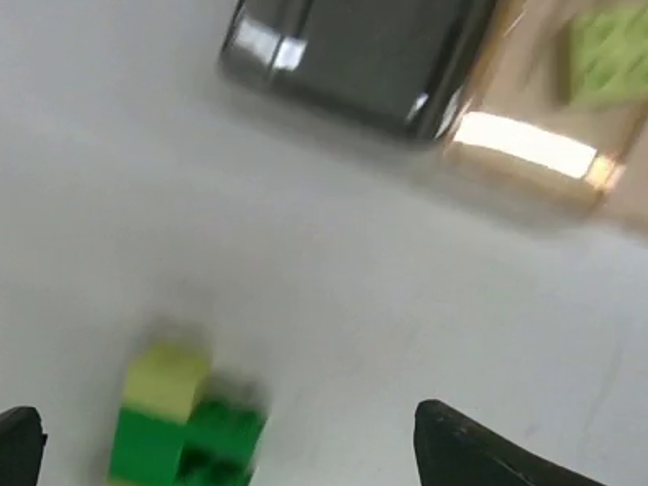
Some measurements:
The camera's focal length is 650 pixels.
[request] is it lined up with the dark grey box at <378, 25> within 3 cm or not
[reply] No.
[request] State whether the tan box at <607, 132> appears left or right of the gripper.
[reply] Right.
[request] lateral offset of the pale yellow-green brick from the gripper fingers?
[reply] 14.0 cm to the right.
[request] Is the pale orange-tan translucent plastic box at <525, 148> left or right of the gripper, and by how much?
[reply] 11.9 cm to the right.
